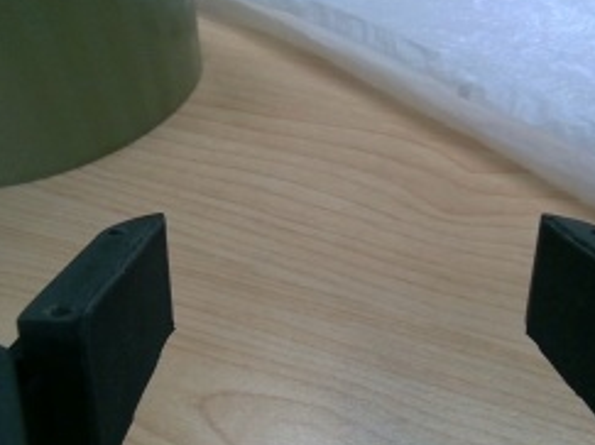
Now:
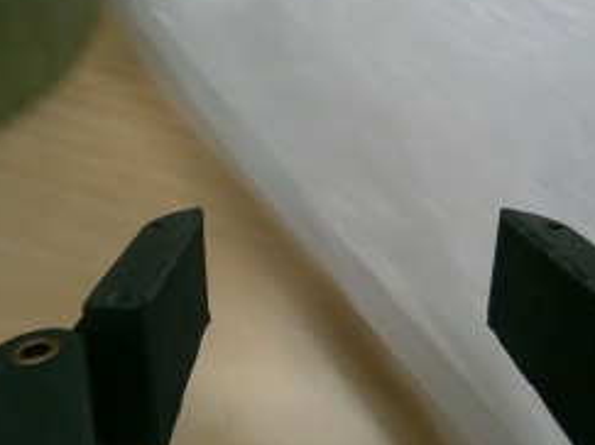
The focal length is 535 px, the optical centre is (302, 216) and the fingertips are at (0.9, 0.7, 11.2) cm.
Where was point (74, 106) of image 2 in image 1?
[187, 129]
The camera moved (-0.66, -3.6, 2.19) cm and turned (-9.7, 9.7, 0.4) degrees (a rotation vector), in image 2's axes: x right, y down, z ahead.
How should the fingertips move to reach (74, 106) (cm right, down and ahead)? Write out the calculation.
In image 1: (187, 129)
Lens distortion: small
Without the rotation = (187, 129) rotated by (9.7, -9.7, -0.4) degrees = (79, 26)
Parallax in y = 26 - 106 = -80 px
Pixels from centre = 26 - 216 = -190 px
Depth = (focal length * move down - pixels from centre * move ahead) / parallax = (535 * (-3.6) - (-190) * 2.19) / (-80) = (-1926 - (-416.1)) / (-80) = -1509.9 / (-80) = 18.9 cm
Right of the camera = (x - centre x) * depth / focal length = (74 - 302) * 18.9 / 535 = -8.1 cm
Down from the camera = (y - centre y) * depth / focal length = (106 - 216) * 18.9 / 535 = -3.9 cm
Offset = (right, down, depth) - fingertips = (-8.1, -3.9, 18.9) - (0.9, 0.7, 11.2) = (-9.0, -4.6, 7.7) cm
Between the fingers? no
